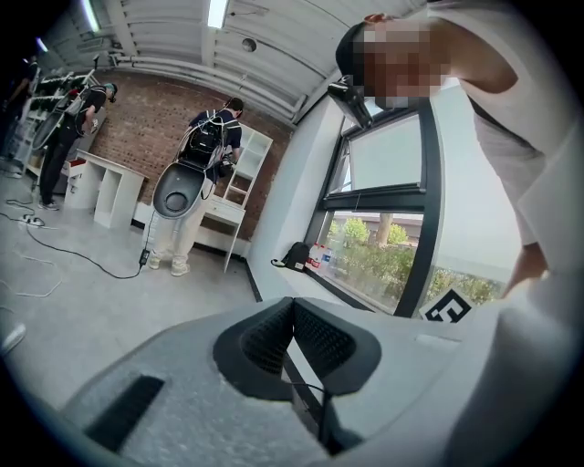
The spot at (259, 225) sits 1.94 m from the camera.
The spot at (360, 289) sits 0.78 m from the camera.
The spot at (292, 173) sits 1.41 m from the camera.
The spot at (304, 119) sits 2.01 m from the camera.
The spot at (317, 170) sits 1.22 m from the camera.
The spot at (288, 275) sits 0.96 m from the camera.
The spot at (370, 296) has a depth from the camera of 0.71 m.
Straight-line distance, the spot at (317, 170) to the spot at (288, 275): 0.97 m.
